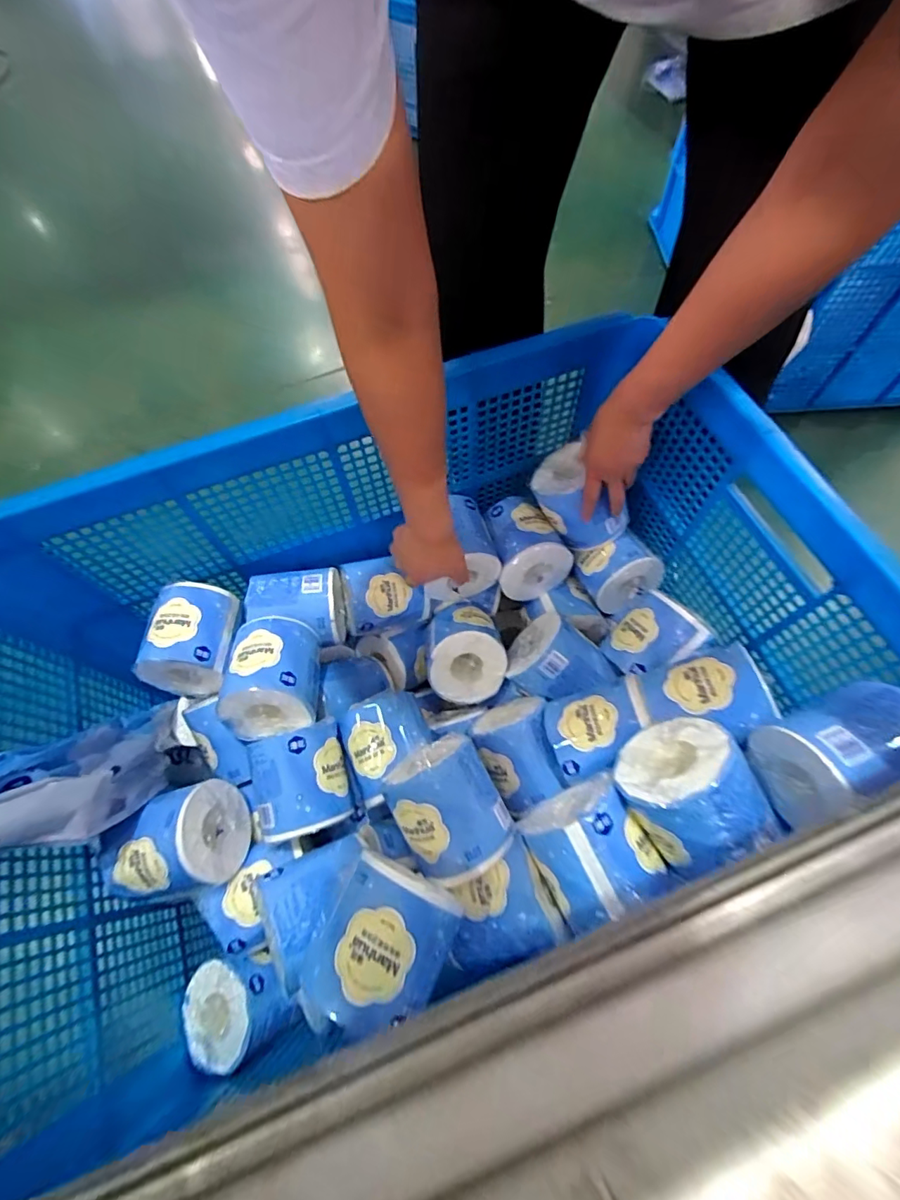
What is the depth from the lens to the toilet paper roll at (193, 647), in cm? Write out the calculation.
Opposite edges: (204, 583), (172, 694)
True size across the line of sight ≈ 14.2 cm
Size in pixels = sqrt((204 - 172)^2 + (694 - 583)^2) = 116 px
Focal length ≈ 500 px
Distance from the camera = focal length * true size / size in pixels = 500 * 14.2 / 116 = 61.2 cm
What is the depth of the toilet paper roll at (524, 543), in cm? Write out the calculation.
Opposite edges: (490, 507), (550, 590)
True size across the line of sight ≈ 14.6 cm
Size in pixels = sqrt((550 - 490)^2 + (590 - 507)^2) = 102 px
Distance from the camera = focal length * true size / size in pixels = 500 * 14.6 / 102 = 71.6 cm
